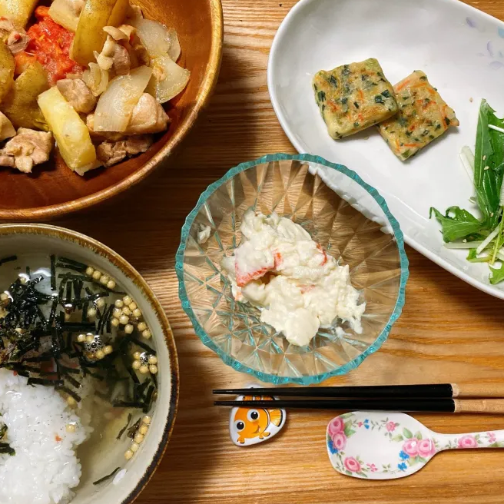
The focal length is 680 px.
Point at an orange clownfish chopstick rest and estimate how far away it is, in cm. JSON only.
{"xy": [255, 421], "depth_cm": 38.5}
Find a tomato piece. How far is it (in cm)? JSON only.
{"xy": [51, 47], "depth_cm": 37.3}
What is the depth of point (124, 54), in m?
0.351
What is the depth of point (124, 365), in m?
0.370
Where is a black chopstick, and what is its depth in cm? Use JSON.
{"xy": [437, 389], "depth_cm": 39.3}
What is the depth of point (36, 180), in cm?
37.5
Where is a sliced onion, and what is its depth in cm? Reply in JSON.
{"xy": [121, 100], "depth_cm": 35.4}
